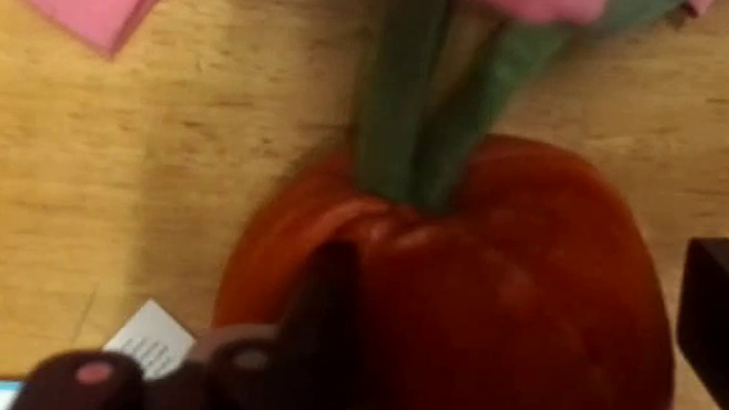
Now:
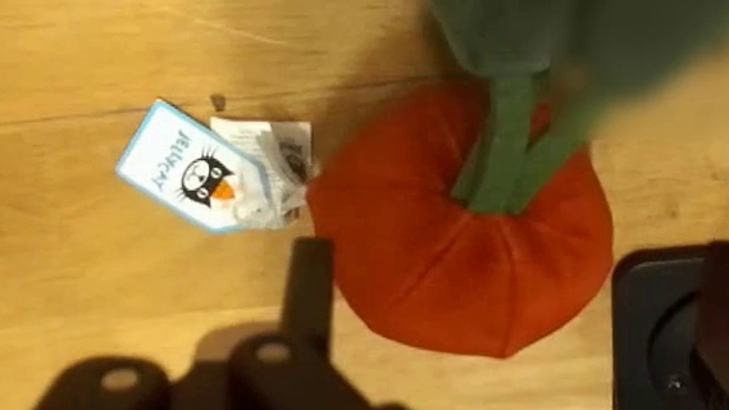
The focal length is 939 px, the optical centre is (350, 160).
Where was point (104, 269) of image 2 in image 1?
out of view
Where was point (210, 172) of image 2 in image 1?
out of view
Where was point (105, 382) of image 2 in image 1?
on the gripper
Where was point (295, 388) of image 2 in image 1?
on the gripper
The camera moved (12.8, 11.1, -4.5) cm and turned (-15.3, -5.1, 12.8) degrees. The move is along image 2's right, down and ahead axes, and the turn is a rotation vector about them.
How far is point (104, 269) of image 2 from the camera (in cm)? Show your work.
Same point in image 1: out of view, so can't triangulate
Depth by eye ≈ 33.0 cm
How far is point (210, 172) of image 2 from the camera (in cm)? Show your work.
Same point in image 1: out of view, so can't triangulate
Depth by eye ≈ 30.6 cm
